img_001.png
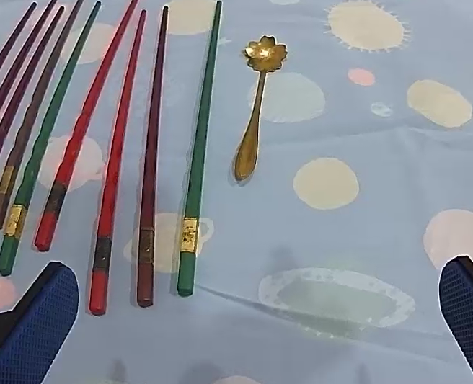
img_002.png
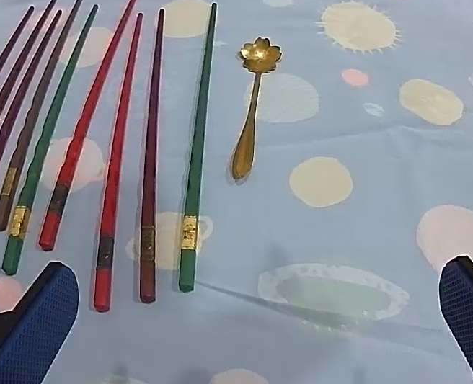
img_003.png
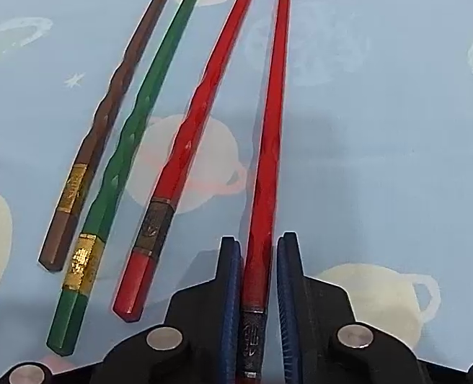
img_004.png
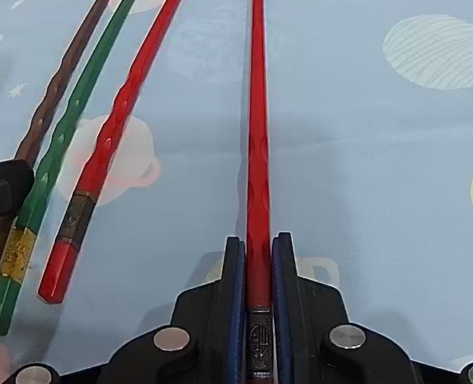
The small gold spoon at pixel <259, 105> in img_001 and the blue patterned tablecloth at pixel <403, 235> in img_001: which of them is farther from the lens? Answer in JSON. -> {"estimate": "small gold spoon"}
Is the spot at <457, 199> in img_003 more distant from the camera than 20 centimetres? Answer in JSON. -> {"estimate": false}
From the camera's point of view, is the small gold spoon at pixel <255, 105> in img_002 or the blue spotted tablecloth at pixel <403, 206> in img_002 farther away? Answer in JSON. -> {"estimate": "small gold spoon"}
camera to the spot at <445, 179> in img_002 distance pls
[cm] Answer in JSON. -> {"estimate_cm": 24.8}
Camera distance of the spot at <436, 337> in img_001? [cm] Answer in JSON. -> {"estimate_cm": 19.0}
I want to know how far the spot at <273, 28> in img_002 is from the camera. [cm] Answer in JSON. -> {"estimate_cm": 32.7}
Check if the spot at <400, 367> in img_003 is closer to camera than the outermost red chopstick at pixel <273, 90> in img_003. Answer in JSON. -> {"estimate": true}
